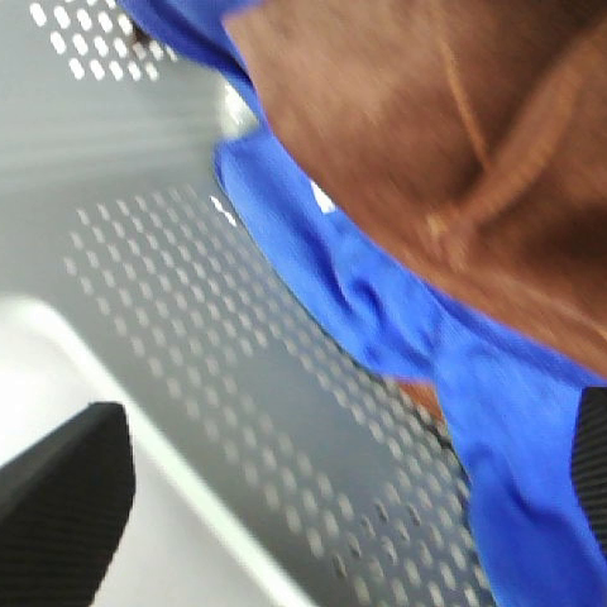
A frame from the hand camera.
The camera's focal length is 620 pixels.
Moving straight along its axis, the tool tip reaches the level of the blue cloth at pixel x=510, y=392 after 0.100 m.
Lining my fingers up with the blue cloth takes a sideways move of 0.063 m to the right.
